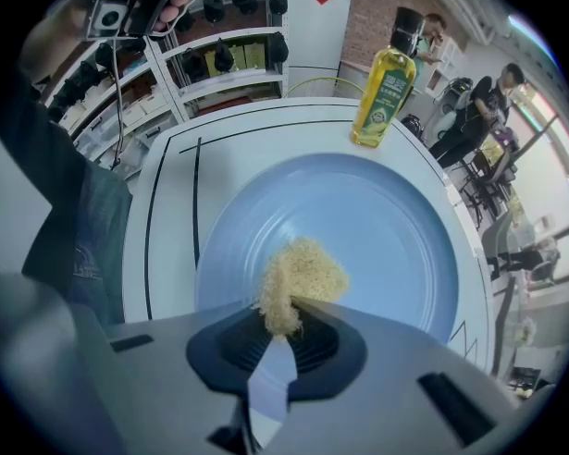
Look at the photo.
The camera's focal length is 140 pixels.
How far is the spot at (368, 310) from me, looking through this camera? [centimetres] 11.1 cm
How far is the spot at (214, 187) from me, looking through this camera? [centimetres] 16.3 cm
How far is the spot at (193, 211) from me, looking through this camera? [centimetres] 15.0 cm
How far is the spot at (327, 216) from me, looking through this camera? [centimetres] 14.2 cm
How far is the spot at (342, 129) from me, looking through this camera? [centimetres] 21.6 cm
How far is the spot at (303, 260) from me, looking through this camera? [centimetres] 12.0 cm
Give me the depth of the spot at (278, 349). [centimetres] 10.2 cm
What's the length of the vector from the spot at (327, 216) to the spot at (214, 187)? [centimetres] 14.3 cm
